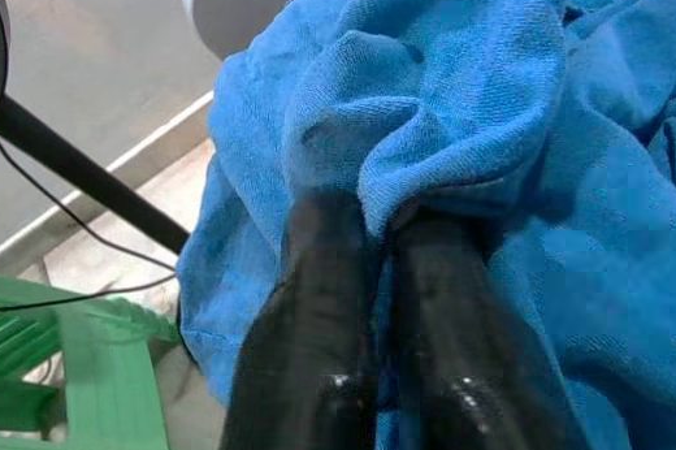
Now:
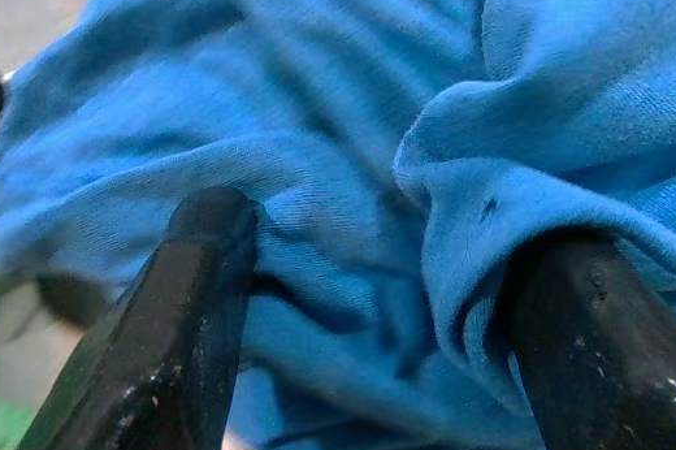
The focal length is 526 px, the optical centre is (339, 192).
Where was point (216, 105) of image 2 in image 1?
hidden
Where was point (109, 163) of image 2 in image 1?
hidden
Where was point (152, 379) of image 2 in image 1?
on the gripper
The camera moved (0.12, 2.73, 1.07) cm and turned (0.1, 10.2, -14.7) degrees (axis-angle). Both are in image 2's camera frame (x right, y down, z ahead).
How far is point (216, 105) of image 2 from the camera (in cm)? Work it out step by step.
In image 1: hidden, so can't triangulate
Depth by eye ≈ 10.8 cm
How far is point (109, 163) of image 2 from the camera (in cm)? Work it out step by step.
In image 1: hidden, so can't triangulate
Depth by eye ≈ 11.3 cm
